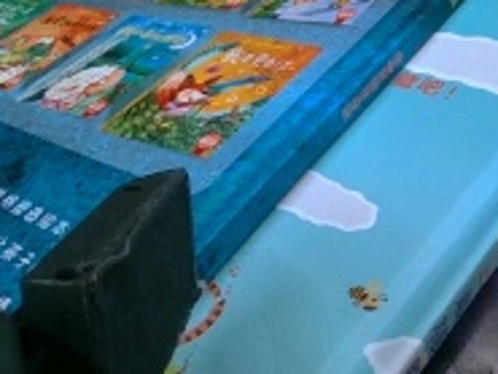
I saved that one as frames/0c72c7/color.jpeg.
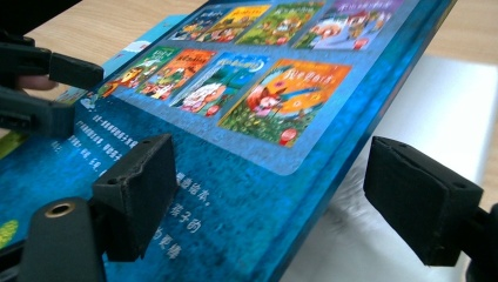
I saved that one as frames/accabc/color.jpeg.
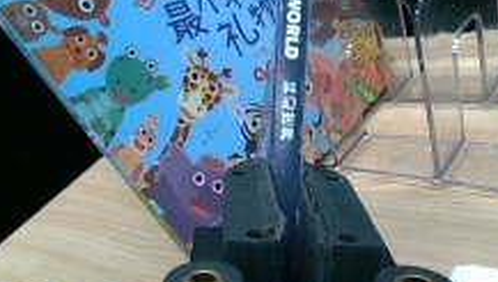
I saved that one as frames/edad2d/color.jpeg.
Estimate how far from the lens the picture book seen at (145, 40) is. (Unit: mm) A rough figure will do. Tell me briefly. 323 millimeters or so.
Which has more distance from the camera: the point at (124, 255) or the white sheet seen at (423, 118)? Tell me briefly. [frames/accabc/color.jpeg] It's the white sheet seen at (423, 118).
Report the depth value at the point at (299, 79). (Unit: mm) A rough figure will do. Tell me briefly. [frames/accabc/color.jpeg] Its depth is about 120 millimeters.
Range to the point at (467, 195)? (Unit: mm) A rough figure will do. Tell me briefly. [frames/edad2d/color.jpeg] I'd estimate 318 millimeters.
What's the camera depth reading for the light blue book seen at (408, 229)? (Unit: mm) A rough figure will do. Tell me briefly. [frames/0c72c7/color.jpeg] Roughly 117 millimeters.
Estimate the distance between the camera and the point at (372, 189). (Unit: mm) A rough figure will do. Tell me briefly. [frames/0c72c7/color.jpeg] Around 129 millimeters.
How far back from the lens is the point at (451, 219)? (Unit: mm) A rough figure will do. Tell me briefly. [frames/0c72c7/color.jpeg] Its depth is about 115 millimeters.
